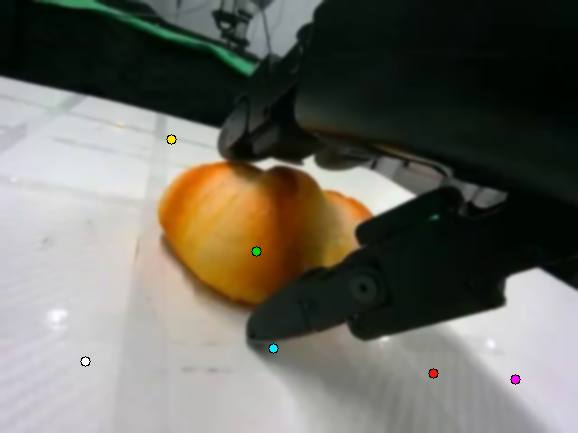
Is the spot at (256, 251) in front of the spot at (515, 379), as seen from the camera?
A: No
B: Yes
B
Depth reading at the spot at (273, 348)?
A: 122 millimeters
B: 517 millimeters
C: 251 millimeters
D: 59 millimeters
A
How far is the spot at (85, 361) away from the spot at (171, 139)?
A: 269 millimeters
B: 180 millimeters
A
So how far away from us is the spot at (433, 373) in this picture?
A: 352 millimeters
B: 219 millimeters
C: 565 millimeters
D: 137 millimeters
D
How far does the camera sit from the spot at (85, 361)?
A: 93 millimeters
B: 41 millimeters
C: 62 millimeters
A
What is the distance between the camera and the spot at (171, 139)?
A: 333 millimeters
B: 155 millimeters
A
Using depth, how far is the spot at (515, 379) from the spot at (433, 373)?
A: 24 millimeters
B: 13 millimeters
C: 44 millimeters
C
